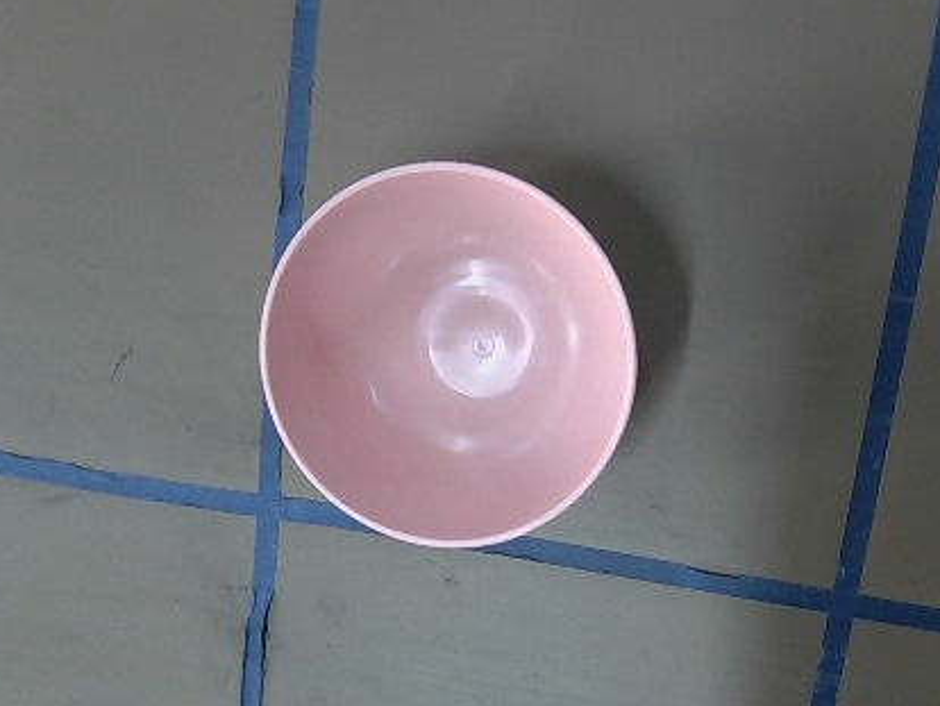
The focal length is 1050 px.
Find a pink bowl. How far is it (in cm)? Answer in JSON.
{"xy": [448, 348], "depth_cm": 41.5}
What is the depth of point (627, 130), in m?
0.399
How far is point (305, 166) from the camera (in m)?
0.418
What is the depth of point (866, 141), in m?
0.388
